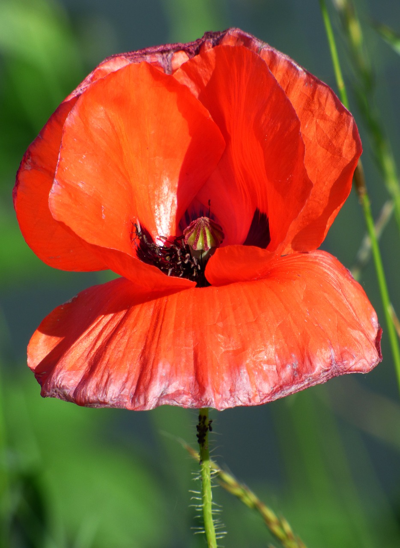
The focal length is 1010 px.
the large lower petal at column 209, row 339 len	6.2 cm
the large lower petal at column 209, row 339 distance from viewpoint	17.6 cm
